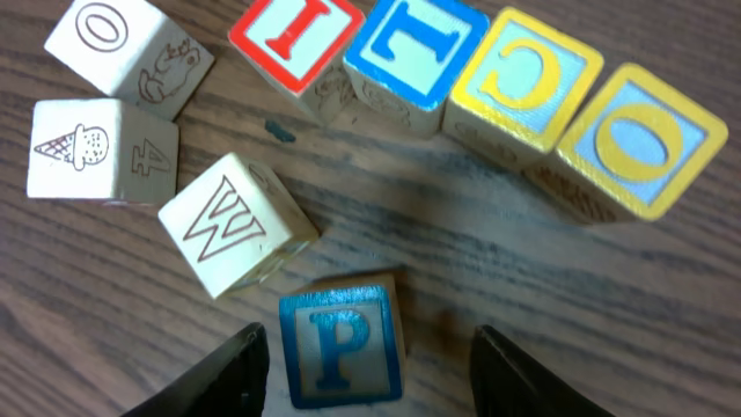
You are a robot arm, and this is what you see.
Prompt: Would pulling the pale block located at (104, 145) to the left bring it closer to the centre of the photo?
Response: No

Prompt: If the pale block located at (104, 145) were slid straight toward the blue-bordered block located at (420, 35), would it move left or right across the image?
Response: Right

